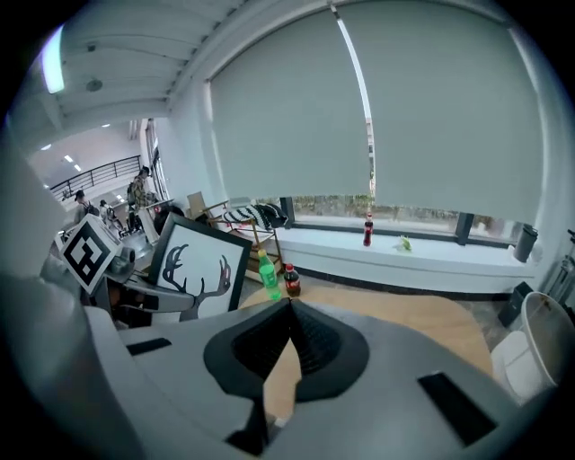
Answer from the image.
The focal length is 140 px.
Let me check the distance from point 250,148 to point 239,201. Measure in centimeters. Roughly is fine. 72 centimeters
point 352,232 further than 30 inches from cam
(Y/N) Y
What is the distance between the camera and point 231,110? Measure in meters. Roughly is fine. 1.30 meters
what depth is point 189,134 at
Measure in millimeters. 1580 millimeters
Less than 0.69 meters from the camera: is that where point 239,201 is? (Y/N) N
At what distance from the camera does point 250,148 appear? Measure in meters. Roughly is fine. 1.43 meters
